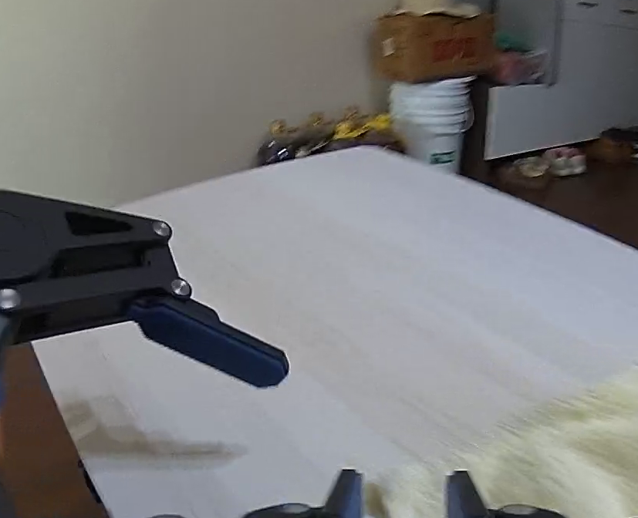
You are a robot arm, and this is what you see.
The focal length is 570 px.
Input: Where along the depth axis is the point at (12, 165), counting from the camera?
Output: Looks like 1.590 meters.
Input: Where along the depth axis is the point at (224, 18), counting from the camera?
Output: Looks like 1.794 meters.
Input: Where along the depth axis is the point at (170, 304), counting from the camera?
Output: Looks like 0.205 meters.
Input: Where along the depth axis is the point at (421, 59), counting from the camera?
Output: Looks like 1.940 meters.
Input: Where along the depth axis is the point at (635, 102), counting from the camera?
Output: Looks like 2.692 meters.
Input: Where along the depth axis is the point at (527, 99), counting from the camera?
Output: Looks like 2.220 meters.
